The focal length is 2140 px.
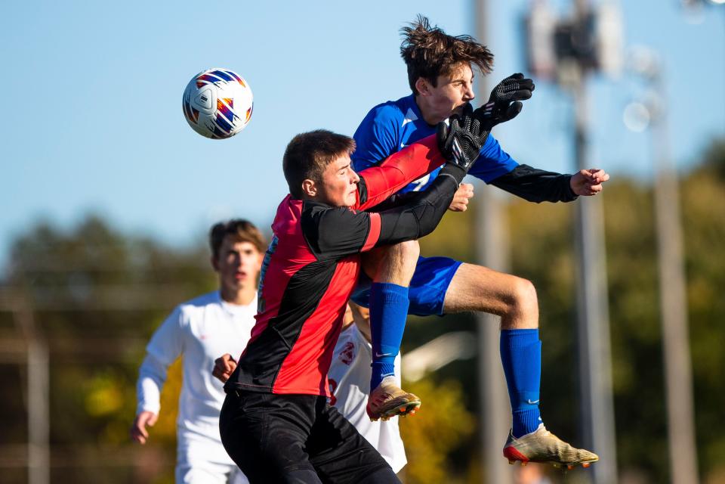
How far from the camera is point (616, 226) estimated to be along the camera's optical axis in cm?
7269

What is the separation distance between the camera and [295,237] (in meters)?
9.73

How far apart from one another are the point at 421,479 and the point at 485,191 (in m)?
7.71

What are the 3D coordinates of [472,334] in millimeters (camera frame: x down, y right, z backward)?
(2969, 3526, -68687)

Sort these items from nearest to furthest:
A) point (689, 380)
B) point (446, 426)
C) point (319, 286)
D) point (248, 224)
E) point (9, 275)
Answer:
point (319, 286), point (248, 224), point (446, 426), point (9, 275), point (689, 380)

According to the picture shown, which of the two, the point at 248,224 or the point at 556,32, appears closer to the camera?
the point at 248,224

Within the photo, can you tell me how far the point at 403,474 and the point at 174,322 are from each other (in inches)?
767

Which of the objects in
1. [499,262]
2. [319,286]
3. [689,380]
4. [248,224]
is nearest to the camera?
[319,286]

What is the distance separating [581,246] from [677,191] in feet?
140

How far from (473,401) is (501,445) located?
42.2 metres

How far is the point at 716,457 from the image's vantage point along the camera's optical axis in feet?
201

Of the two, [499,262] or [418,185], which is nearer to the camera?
[418,185]

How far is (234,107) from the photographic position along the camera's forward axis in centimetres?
1115

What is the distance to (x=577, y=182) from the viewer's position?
11391 mm

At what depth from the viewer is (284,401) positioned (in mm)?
9703

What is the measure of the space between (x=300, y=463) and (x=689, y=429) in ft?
140

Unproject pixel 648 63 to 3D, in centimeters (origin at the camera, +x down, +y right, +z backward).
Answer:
(-432, 692, -5181)

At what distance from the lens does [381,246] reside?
10.2 m

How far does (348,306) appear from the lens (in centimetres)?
1311

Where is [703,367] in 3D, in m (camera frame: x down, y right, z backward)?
(3.71, 10.12, -63.53)

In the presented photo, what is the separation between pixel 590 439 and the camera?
114 feet

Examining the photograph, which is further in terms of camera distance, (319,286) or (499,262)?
(499,262)

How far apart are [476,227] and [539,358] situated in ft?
61.1
